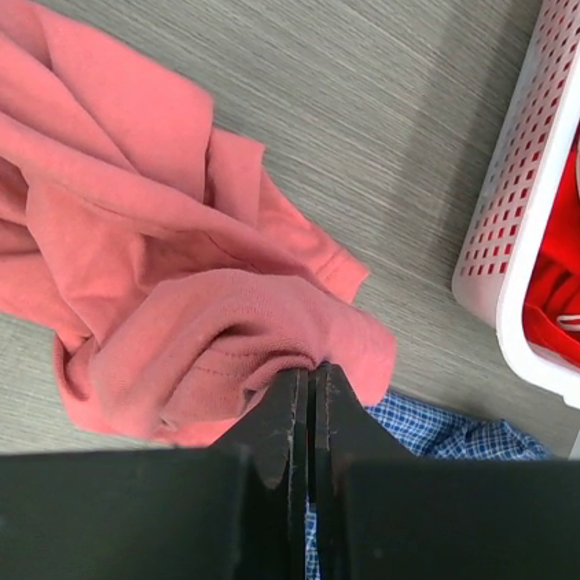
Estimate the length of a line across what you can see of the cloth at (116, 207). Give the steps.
Actual size ≈ 13.7 cm
Endpoints: (13, 314), (212, 108)
Apparent size = √((212 - 13)² + (314 - 108)²) = 286 px
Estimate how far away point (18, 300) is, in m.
0.25
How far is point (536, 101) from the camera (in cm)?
30.9
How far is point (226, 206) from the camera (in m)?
0.28
